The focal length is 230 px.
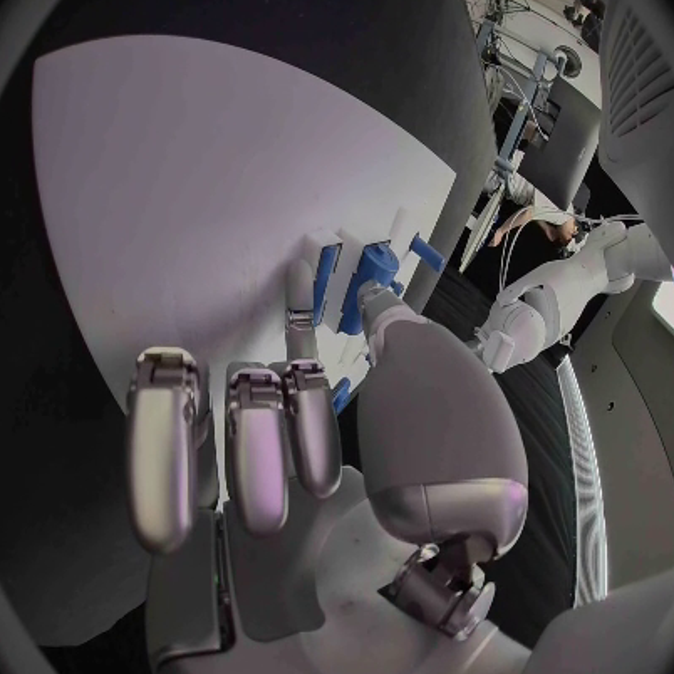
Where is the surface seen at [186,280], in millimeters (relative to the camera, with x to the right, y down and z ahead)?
(-62, -19, 80)

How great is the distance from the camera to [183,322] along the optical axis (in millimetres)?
87

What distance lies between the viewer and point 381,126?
11.8 centimetres

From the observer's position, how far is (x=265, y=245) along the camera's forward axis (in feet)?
0.34

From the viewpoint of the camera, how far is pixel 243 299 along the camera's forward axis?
0.11 m

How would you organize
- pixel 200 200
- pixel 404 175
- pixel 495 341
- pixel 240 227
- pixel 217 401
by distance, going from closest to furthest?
pixel 200 200 → pixel 240 227 → pixel 217 401 → pixel 404 175 → pixel 495 341

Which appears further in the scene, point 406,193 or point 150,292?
point 406,193

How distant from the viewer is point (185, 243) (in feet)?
0.23

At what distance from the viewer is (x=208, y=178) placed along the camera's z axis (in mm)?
66

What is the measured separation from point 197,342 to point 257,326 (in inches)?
1.56

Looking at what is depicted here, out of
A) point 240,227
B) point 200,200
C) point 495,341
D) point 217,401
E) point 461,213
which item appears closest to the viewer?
point 200,200

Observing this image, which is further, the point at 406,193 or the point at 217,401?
the point at 406,193

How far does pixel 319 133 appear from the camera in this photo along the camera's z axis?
91mm

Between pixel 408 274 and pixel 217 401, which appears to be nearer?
pixel 217 401

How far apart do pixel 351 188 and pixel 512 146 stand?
1.34m

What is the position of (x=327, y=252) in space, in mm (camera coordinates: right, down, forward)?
(-5, -39, 127)

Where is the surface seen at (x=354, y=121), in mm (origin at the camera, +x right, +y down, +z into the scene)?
(10, -94, 102)

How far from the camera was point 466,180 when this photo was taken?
0.35 meters

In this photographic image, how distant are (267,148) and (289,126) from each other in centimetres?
1.3

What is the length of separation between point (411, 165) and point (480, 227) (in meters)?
1.61

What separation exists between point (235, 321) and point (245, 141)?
0.237 feet

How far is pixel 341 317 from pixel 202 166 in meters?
0.13

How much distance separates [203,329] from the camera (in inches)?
3.90
